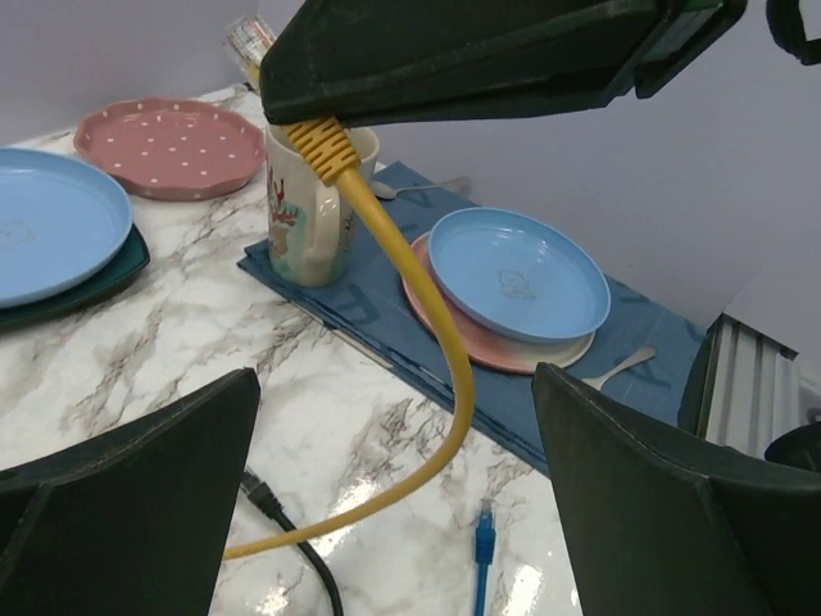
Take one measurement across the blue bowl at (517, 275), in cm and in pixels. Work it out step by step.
Actual span ≈ 19.6 cm
Opposite edges: (431, 232), (605, 320)
Span in pixels = √((605 − 431)² + (320 − 232)²) = 195 px
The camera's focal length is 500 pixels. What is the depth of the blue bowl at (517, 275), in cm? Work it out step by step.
Distance = focal length × actual span / span in pixels = 500 × 19.6 / 195 = 50.3 cm
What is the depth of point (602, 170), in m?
0.582
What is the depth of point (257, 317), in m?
0.439
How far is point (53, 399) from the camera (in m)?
0.345
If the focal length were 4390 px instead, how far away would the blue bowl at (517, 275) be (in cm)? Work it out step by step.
Distance = focal length × actual span / span in pixels = 4390 × 19.6 / 195 = 441.3 cm
